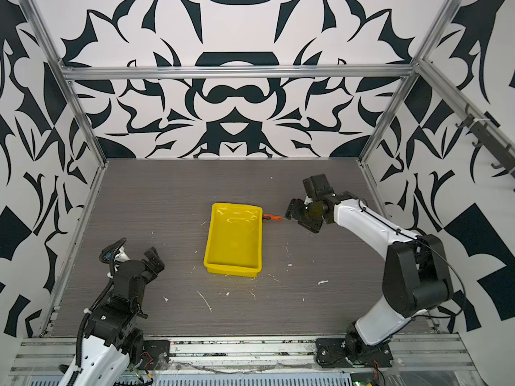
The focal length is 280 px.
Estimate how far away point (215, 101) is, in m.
1.08
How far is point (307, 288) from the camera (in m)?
0.87
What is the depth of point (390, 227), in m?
0.54
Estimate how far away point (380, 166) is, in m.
1.15
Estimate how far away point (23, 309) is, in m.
0.79
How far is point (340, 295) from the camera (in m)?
0.86
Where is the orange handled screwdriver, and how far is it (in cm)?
(266, 216), 101.5 cm
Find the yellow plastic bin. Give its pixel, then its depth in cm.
(234, 240), 98.8 cm
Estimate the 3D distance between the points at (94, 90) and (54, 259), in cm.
61.6
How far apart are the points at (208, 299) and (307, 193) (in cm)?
44.0
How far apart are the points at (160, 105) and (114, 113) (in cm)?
18.7
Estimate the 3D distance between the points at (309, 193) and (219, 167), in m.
0.57
